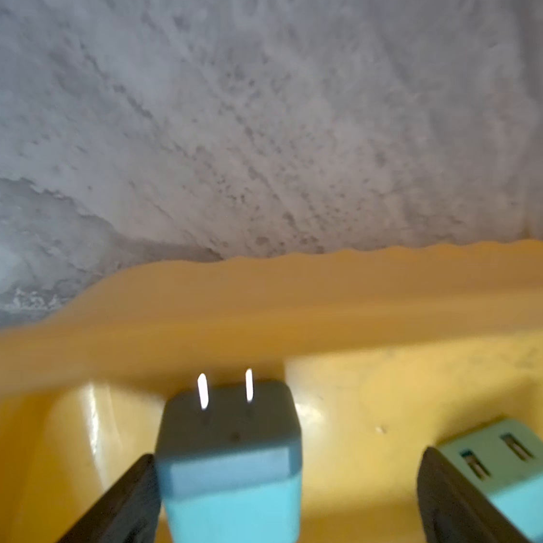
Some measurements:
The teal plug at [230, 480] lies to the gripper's left.
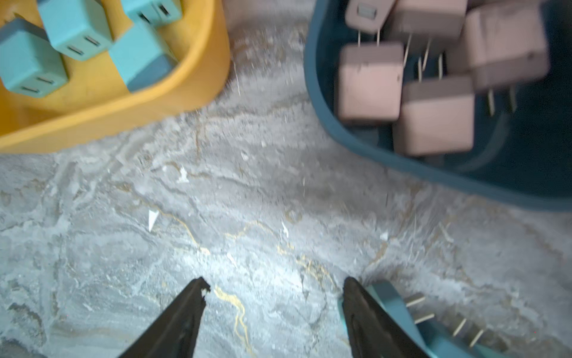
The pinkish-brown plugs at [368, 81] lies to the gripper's right.
